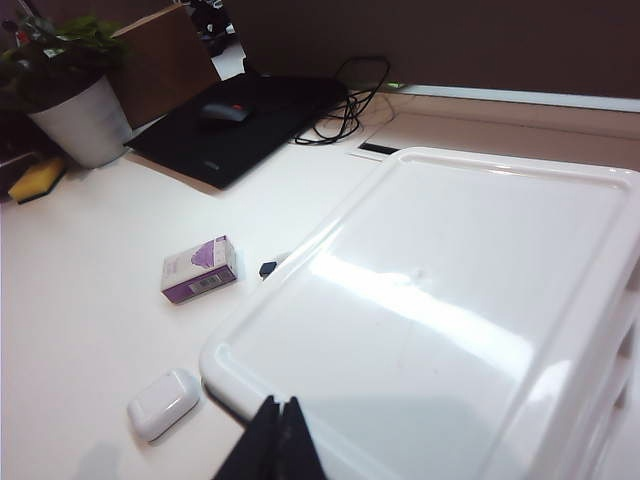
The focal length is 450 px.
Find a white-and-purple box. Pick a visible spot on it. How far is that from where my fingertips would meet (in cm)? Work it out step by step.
Where the fingertips would meet: at (283, 415), depth ≈ 9.6 cm
White-and-purple box: at (203, 267), depth ≈ 46.8 cm
Forward = object depth − fingertip depth = 46.8 − 9.6 = 37.2 cm
Right of the fingertips ≈ -11.7 cm
Down from the fingertips ≈ -0.7 cm
Straight-line distance = √(forward² + right² + down²) = √(37.2² + (-11.7)² + (-0.7)²) = 39.0 cm
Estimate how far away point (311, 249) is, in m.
0.223
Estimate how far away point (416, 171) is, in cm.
24.3
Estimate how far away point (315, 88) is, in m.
0.750
